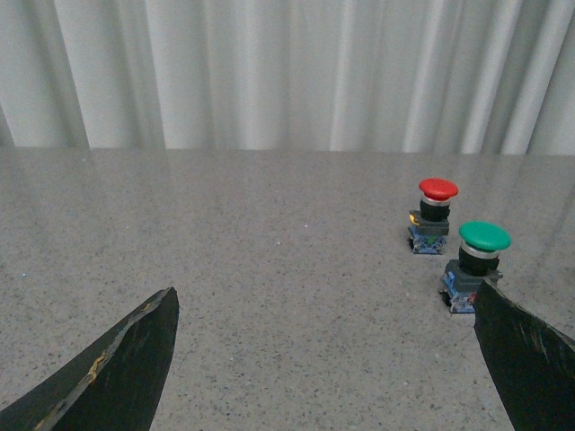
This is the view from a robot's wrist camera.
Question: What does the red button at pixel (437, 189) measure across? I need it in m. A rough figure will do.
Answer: 0.04 meters.

